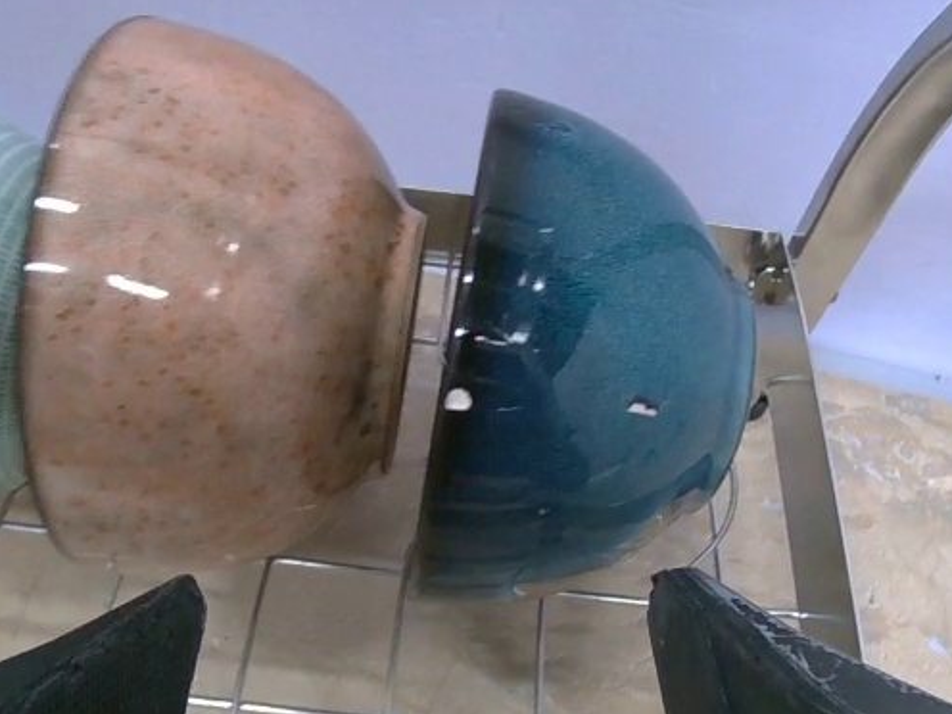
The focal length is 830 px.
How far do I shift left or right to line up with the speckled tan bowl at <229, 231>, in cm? 3.8cm to the left
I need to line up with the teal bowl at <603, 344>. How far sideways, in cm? 3.1cm to the right
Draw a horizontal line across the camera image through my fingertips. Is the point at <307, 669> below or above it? below
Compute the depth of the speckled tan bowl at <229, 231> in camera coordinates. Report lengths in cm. about 14.9cm
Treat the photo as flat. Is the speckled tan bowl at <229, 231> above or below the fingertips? above
